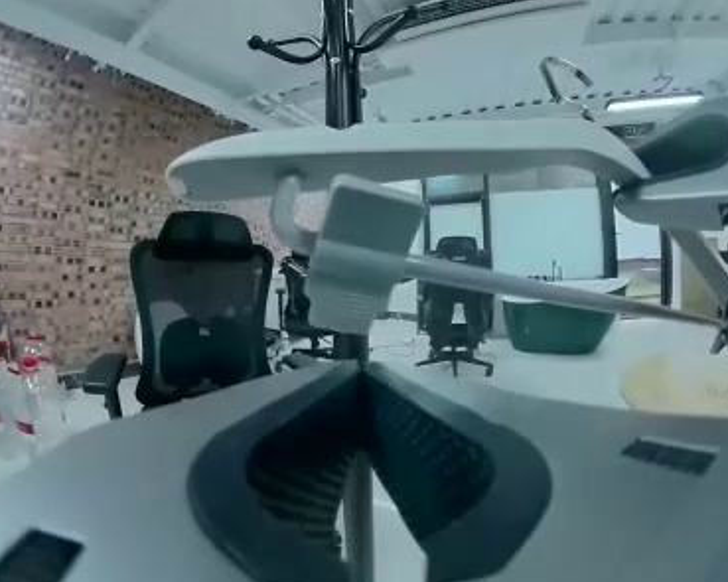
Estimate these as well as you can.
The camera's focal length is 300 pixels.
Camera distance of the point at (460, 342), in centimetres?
318.7
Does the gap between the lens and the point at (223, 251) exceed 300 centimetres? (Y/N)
N
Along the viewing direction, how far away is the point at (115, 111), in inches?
86.7
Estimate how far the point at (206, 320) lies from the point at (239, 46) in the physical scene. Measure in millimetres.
3360
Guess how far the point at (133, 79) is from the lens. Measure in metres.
2.247
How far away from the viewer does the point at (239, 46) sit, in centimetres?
262.0
